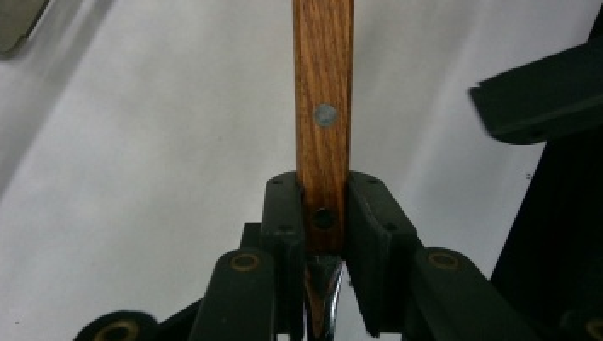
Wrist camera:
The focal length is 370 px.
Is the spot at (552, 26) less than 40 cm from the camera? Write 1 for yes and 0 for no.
1
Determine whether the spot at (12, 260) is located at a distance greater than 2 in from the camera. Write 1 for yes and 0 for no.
1
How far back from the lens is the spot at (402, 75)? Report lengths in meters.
0.181
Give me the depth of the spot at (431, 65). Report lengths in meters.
0.183
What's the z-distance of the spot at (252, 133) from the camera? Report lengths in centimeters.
17.0
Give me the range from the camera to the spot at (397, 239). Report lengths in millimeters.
65
